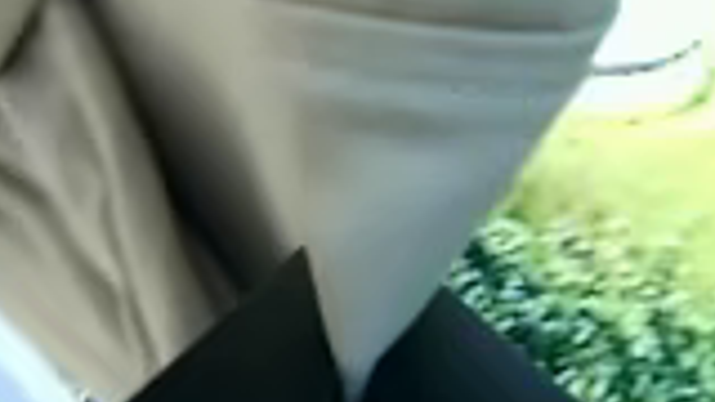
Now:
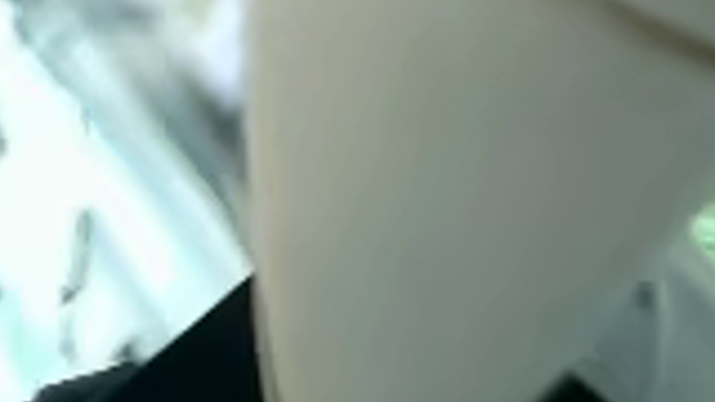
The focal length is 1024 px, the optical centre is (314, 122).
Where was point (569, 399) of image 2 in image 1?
on the gripper
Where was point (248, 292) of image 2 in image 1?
on the gripper
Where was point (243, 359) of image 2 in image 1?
on the gripper
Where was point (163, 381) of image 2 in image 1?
on the gripper
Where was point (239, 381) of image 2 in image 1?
on the gripper
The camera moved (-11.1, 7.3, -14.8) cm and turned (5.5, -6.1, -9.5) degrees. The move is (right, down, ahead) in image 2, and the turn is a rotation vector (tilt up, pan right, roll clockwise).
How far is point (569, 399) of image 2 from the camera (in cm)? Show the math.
In image 1: it moves with the camera, so can't triangulate
Depth by eye: about 10.8 cm
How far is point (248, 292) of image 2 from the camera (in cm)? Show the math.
In image 1: it moves with the camera, so can't triangulate
Depth by eye: about 13.6 cm
